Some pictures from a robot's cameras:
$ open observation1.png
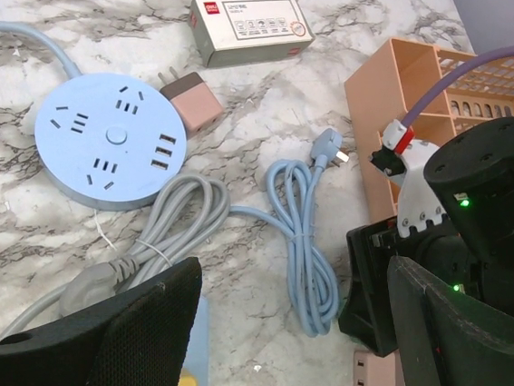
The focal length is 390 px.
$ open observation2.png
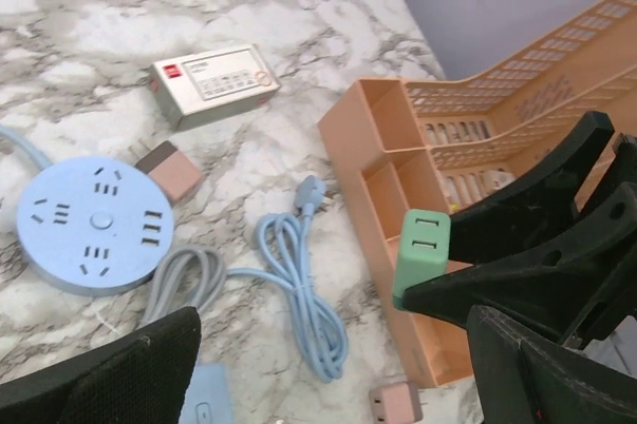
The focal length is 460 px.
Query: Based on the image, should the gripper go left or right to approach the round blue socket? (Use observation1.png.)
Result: left
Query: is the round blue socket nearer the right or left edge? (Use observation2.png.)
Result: left
